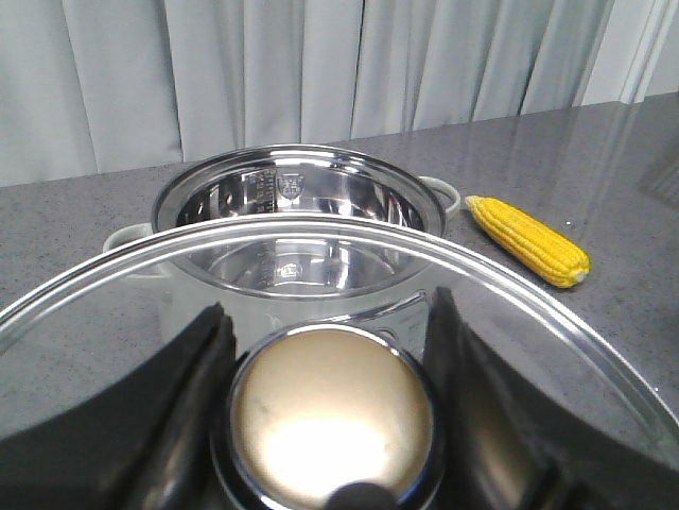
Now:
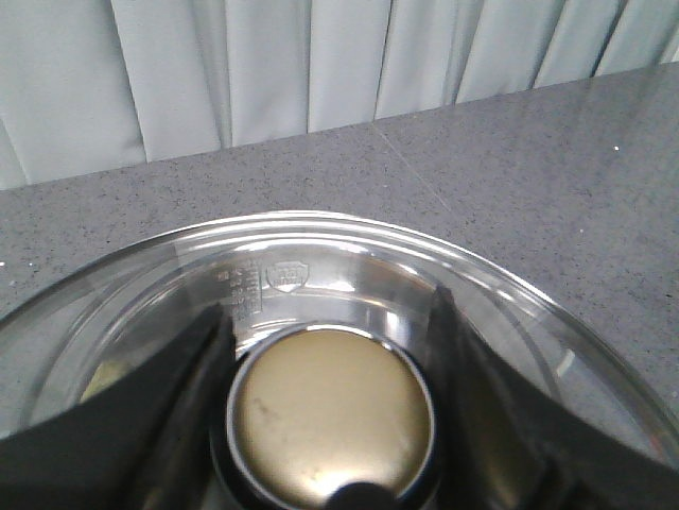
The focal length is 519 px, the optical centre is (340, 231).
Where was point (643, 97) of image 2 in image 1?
[557, 128]
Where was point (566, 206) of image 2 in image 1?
[489, 189]
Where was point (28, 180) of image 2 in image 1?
[98, 168]
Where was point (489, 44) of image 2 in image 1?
[434, 85]
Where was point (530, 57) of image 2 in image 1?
[467, 97]
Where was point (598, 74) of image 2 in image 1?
[523, 113]
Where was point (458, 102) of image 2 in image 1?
[415, 130]
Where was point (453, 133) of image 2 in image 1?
[410, 147]
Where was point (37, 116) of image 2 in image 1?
[112, 120]
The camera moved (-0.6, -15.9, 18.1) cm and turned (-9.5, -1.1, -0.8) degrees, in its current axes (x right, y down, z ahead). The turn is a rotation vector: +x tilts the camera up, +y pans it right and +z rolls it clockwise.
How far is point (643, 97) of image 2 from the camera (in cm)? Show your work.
Same point in image 1: (557, 128)
Lens distortion: small
Without the rotation = (557, 128) rotated by (9.5, 1.1, 0.8) degrees = (582, 37)
Disparity in x = 582 - 643 = -61 px
Pixels from centre = 582 - 340 = 242 px
Depth = (focal length · move right - pixels from centre · move ahead) / disparity = (519 · (-0.6) - 242 · 18.1) / (-61) = (-311.4 - 4380.2) / (-61) = -4691.6 / (-61) = 76.9 cm
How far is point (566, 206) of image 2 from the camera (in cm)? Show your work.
Same point in image 1: (489, 189)
Lens distortion: small
Without the rotation = (489, 189) rotated by (9.5, 1.1, 0.8) degrees = (505, 102)
Disparity in y = 102 - 206 = -104 px
Pixels from centre = 102 - 231 = -129 px
Depth = (focal length · move down - pixels from centre · move ahead) / disparity = (519 · (-15.9) - (-129) · 18.1) / (-104) = (-8252.1 - (-2334.9)) / (-104) = -5917.2 / (-104) = 56.9 cm
